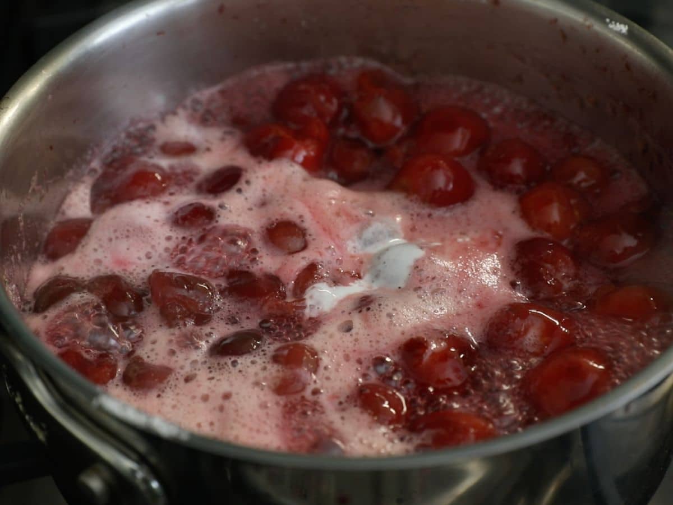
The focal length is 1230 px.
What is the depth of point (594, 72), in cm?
40.6
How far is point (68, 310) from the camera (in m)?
0.360
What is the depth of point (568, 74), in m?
0.416
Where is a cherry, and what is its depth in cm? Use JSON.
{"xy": [453, 428], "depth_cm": 31.4}
